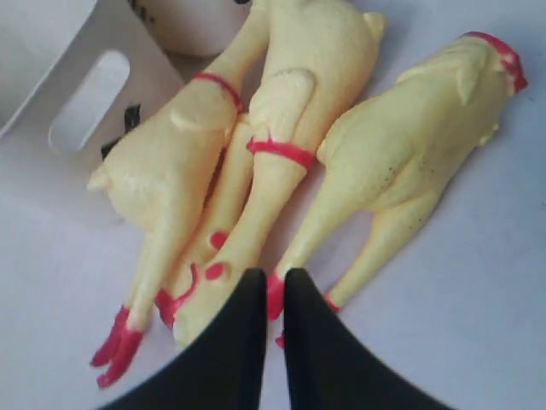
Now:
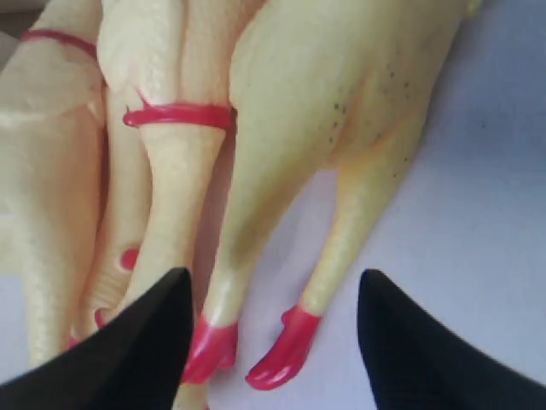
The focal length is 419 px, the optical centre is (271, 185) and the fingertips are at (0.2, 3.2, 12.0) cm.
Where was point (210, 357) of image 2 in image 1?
[275, 300]
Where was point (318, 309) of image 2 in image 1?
[339, 302]
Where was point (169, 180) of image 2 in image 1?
[264, 192]
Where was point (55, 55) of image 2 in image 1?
[217, 93]
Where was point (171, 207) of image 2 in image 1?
[260, 210]
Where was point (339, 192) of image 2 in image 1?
[372, 228]
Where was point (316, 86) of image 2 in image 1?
[382, 154]
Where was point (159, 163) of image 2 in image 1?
[263, 179]
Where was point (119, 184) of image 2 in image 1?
[224, 187]
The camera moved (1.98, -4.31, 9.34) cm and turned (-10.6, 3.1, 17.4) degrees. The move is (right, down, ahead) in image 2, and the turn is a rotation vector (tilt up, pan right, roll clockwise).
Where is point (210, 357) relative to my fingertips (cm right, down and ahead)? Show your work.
In image 1: (275, 300)
Lens distortion: small
Without the rotation = (275, 300) rotated by (10.6, -3.1, -17.4) degrees = (274, 218)
Parallax in y = 218 - 357 = -139 px
Pixels from centre = 218 - 185 = 33 px
Depth = (focal length × move down - pixels from centre × move ahead) / parallax = (419 × (-4.31) - 33 × 9.34) / (-139) = (-1805.89 - 308.22) / (-139) = -2114.11 / (-139) = 15.2 cm
Right of the camera = (x - centre x) × depth / focal length = (210 - 271) × 15.2 / 419 = -2.2 cm
Down from the camera = (y - centre y) × depth / focal length = (357 - 185) × 15.2 / 419 = 6.2 cm
From the fingertips = (right, down, depth) - fingertips = (-2.2, 6.2, 15.2) - (0.2, 3.2, 12.0) = (-2.4, 3.0, 3.2) cm
Is that point where the fingertips would close? no
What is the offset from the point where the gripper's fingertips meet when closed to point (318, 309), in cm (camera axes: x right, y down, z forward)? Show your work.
In image 1: (339, 302)
Lens distortion: small
Without the rotation = (339, 302) rotated by (10.6, -3.1, -17.4) degrees = (334, 201)
Parallax in y = 201 - 309 = -108 px
Pixels from centre = 201 - 185 = 16 px
Depth = (focal length × move down - pixels from centre × move ahead) / parallax = (419 × (-4.31) - 16 × 9.34) / (-108) = (-1805.89 - 149.44) / (-108) = -1955.33 / (-108) = 18.1 cm
Right of the camera = (x - centre x) × depth / focal length = (318 - 271) × 18.1 / 419 = 2.0 cm
Down from the camera = (y - centre y) × depth / focal length = (309 - 185) × 18.1 / 419 = 5.4 cm
From the fingertips = (right, down, depth) - fingertips = (2.0, 5.4, 18.1) - (0.2, 3.2, 12.0) = (1.8, 2.2, 6.1) cm
Is that point where the fingertips would close? no
